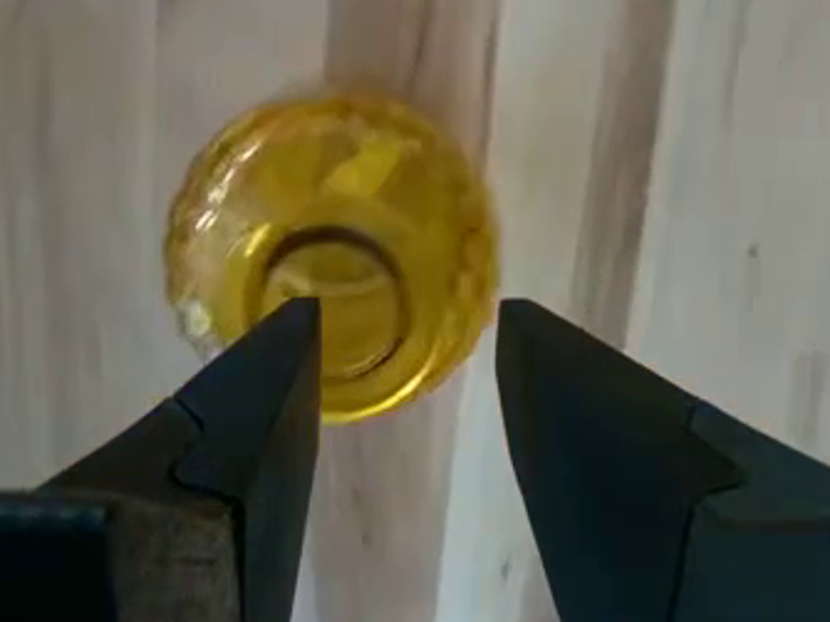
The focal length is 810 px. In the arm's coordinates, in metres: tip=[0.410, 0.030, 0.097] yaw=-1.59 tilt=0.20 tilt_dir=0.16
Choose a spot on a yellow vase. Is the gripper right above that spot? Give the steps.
Yellow vase: at (328, 209)
Going straight down, the gripper lands at: (417, 309)
Gap right in the picture: about -0.013 m
Gap up in the picture: about 0.015 m
Picture right, in the arm's axes = (cos(yaw), sin(yaw)) = (cos(-1.59), sin(-1.59)) = (-0.019, -1.000)
Picture up, in the arm's axes = (-sin(yaw), cos(yaw)) = (1.000, -0.019)
Move = gap right * picture right + gap up * picture up = -0.013 * (-0.019, -1.000) + 0.015 * (1.000, -0.019) = (0.015, 0.013) m
New position = tip + move = (0.410, 0.030) + (0.015, 0.013) = (0.425, 0.043) m
Distance to move = sqrt(0.015^2 + 0.013^2) = 0.01985 m
Lined up (within 0.02 m)? 0.01985 < 0.02, so yes
